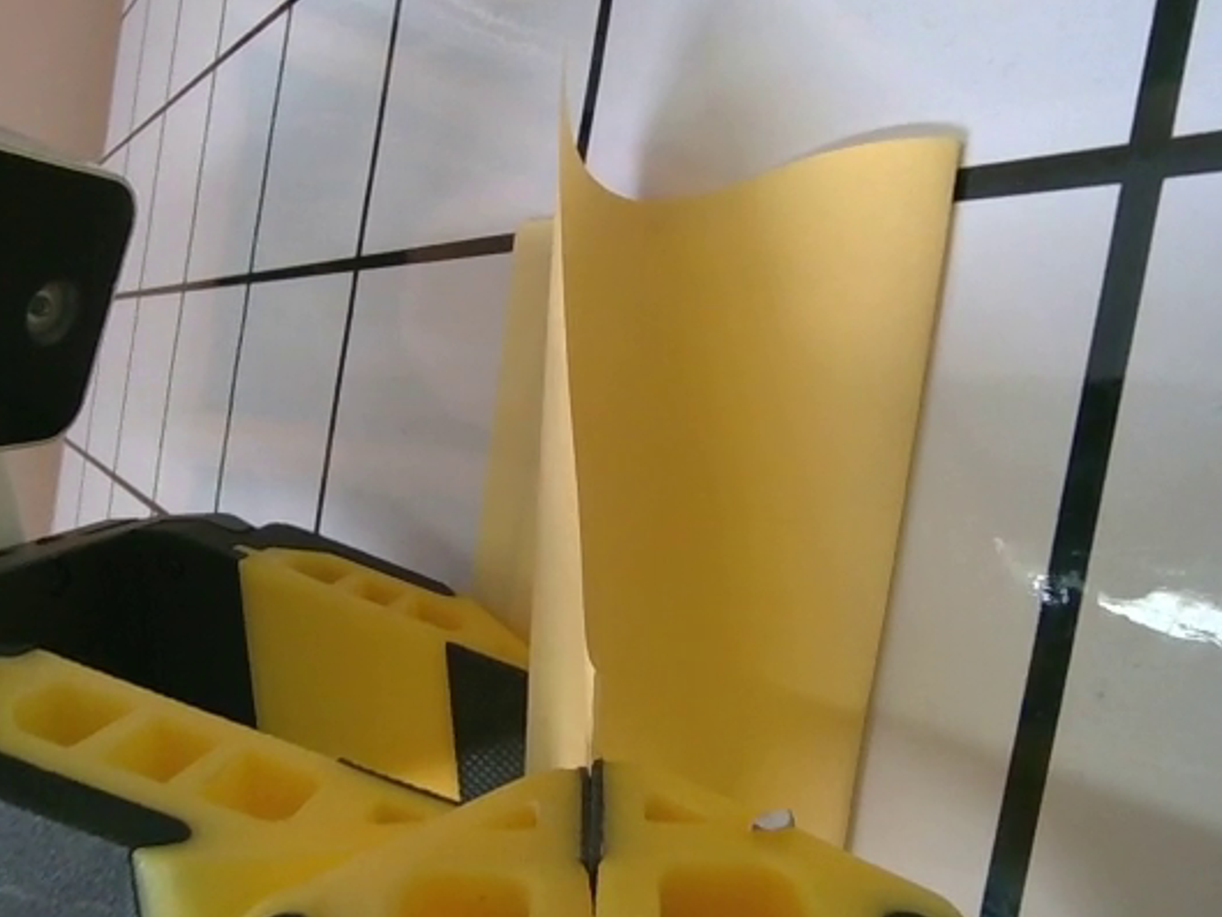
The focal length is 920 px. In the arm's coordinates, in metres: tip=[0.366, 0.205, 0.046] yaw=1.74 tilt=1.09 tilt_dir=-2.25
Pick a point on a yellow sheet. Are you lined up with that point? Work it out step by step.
Yellow sheet: pixel (747, 331)
Spot straight below the gripper: (809, 801)
Gap right in the image ≈ -0.002 m
Gap up in the image ≈ 0.063 m
Image right, in the arm's axes = (cos(yaw), sin(yaw)) = (cos(1.74), sin(1.74)) = (-0.168, 0.986)
Image up, in the arm's axes = (-sin(yaw), cos(yaw)) = (-0.986, -0.168)
Move = gap right × image right + gap up × image up = -0.002 × (-0.168, 0.986) + 0.063 × (-0.986, -0.168) = (-0.062, -0.013) m
New position = tip + move = (0.366, 0.205) + (-0.062, -0.013) = (0.304, 0.192) m
Length of the move = √((-0.062)² + (-0.013)²) = 0.063 m
Lined up (within 0.02 m)? 0.063 ≥ 0.02, so no
